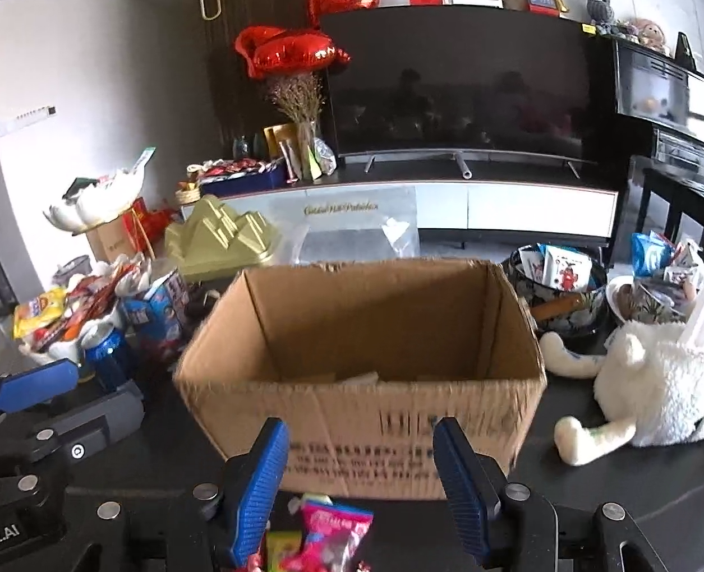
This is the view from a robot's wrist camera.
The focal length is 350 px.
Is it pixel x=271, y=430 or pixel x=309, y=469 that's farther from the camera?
Pixel x=309, y=469.
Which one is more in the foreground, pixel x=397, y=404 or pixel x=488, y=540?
Pixel x=488, y=540.
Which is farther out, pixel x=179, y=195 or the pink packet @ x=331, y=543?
Pixel x=179, y=195.
